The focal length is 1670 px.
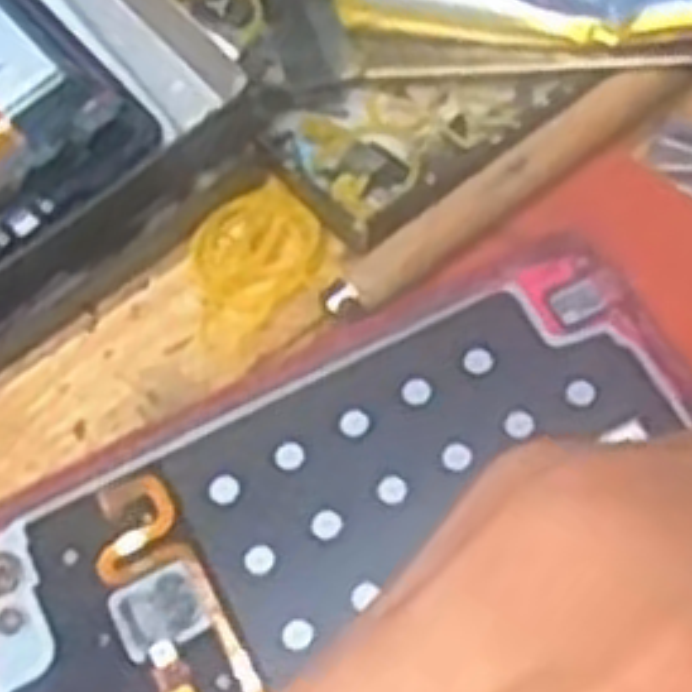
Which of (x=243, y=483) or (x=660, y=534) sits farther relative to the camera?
(x=243, y=483)

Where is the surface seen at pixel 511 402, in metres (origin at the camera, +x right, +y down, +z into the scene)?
(0.035, 0.012, 0.358)

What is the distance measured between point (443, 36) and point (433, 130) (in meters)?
0.023

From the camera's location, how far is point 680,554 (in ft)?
0.555

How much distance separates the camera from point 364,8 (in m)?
0.399

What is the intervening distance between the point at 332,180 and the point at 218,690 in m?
0.124

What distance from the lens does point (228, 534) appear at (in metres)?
0.350

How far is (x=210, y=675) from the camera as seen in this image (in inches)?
13.20

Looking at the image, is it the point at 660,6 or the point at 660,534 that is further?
the point at 660,6

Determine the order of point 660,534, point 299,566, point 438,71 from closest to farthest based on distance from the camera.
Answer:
1. point 660,534
2. point 299,566
3. point 438,71

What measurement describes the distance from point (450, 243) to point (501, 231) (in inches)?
0.59

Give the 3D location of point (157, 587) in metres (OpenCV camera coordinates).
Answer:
(-0.037, 0.048, 0.345)

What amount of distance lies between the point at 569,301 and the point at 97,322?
107 mm

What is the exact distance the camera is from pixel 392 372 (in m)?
0.365

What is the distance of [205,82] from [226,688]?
14.3cm

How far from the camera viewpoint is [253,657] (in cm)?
33.6

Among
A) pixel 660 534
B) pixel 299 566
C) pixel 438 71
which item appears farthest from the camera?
pixel 438 71

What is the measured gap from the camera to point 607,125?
383mm

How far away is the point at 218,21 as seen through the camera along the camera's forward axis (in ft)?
1.366

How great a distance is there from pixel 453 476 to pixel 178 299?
79 millimetres

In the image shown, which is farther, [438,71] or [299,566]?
[438,71]

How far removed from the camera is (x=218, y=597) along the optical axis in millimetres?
343

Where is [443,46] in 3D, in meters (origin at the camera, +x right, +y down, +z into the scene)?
(0.023, -0.072, 0.400)
